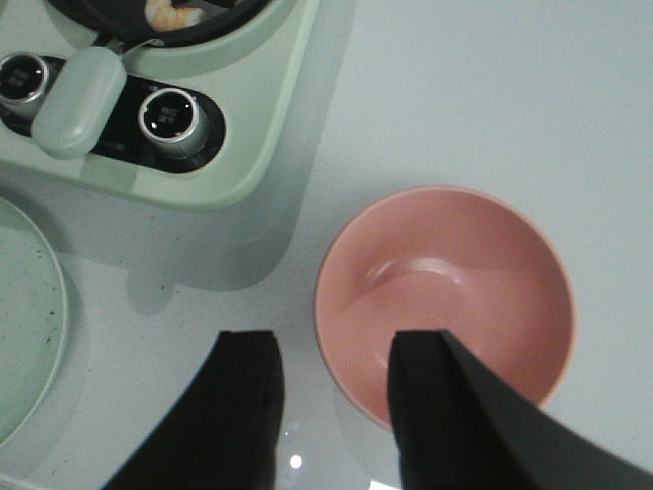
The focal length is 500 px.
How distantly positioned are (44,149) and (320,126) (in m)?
0.176

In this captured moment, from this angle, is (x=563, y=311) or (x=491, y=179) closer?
(x=563, y=311)

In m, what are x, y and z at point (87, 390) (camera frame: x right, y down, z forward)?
(-0.147, 0.098, 0.316)

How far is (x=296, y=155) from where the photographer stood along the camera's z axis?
0.352m

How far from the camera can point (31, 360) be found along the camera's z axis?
316 millimetres

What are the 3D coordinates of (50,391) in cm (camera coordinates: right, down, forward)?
(-17.0, 9.8, 31.6)

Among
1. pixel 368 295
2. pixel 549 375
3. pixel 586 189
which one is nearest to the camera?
pixel 549 375

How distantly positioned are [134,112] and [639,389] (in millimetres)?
345

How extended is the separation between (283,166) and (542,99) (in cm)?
18.9

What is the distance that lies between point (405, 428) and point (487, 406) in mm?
15

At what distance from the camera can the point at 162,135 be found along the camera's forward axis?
27.2 centimetres

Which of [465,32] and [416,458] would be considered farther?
[465,32]

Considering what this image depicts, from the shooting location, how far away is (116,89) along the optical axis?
0.876 ft

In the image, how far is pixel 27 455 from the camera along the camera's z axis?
30.7 cm

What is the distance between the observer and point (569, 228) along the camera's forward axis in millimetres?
334

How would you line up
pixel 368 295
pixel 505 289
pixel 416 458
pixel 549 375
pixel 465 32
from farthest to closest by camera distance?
1. pixel 465 32
2. pixel 368 295
3. pixel 505 289
4. pixel 549 375
5. pixel 416 458

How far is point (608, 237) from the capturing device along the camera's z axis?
33.2 cm

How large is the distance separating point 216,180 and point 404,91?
0.518ft

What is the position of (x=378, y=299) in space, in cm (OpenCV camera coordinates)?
(3.4, 4.1, 31.2)

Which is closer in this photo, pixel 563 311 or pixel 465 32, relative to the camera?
pixel 563 311

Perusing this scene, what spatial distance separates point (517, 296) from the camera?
0.944 ft

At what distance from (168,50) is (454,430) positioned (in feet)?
0.945

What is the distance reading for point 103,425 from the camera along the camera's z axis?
31.1cm
